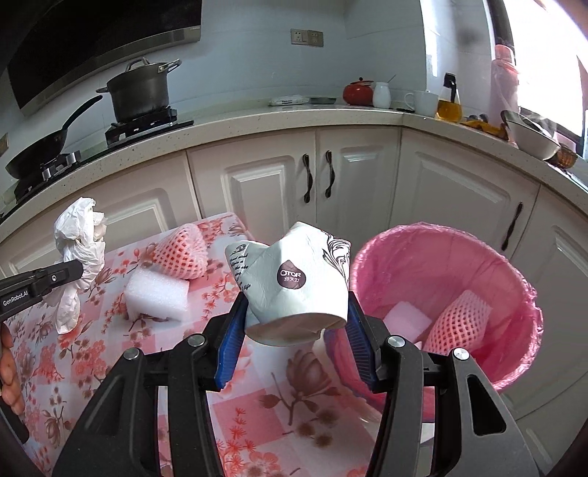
In camera coordinates, the white foam block has a depth of 23.1 cm.
For the crushed white paper cup, the width is 5.0 cm.
Measured point to point, the pot at (142, 90) and the crushed white paper cup at (294, 279) are 68.0 cm apart.
